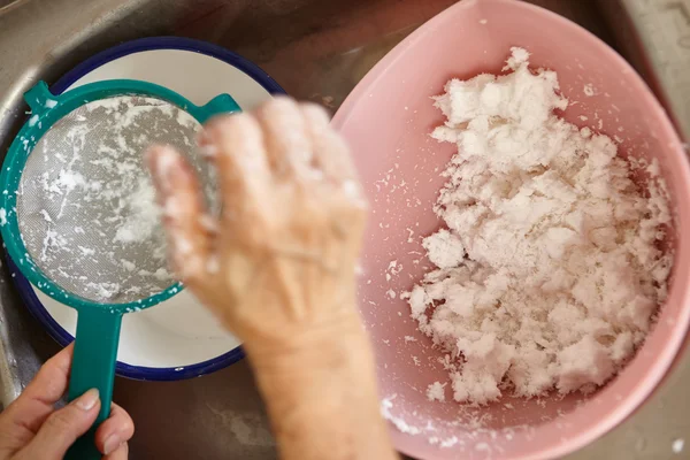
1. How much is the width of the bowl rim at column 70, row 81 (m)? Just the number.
0.217
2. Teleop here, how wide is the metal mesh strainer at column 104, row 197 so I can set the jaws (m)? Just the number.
0.122
